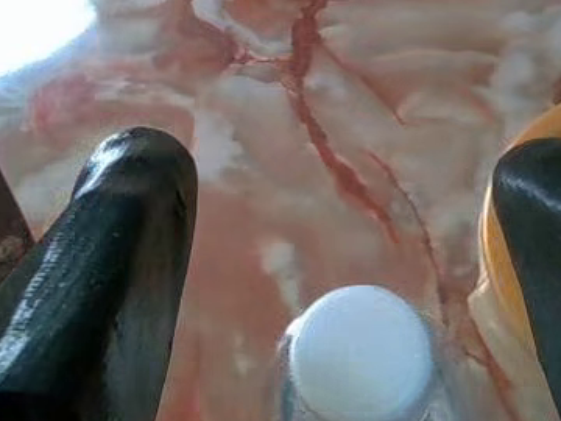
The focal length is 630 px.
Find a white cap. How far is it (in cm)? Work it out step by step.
Pixel: (359, 356)
Endpoints: (310, 306), (410, 407)
Span in the image = √((410 - 310)² + (407 - 306)²) = 142 px
Physical span ≈ 2.5 cm
Distance = focal length × physical span / span in the image = 630 × 2.5 / 142 = 11.1 cm
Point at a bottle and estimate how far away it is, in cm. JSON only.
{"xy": [366, 410], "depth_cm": 10.9}
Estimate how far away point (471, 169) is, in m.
0.286
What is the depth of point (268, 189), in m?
0.289
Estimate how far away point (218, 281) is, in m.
0.267
